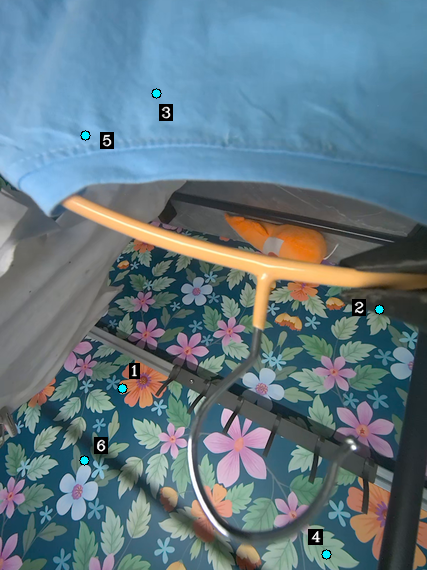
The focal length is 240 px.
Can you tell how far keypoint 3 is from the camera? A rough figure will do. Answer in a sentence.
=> The distance between the camera and keypoint 3 comes out to 8cm.
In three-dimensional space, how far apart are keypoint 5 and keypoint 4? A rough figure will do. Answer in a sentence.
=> The actual distance between keypoint 5 and keypoint 4 is close to 62cm.
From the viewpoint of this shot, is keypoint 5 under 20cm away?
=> Yes
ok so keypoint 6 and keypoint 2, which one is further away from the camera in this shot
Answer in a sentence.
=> Seen from the camera, of keypoint 6 and keypoint 2 the further one is keypoint 6.
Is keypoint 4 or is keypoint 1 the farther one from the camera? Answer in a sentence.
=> Ranking keypoint 4 and keypoint 1 by depth, the farther comes out as keypoint 1.
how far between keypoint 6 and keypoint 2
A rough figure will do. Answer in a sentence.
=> In the real scene, keypoint 6 and keypoint 2 are separated by 67cm, point to point.
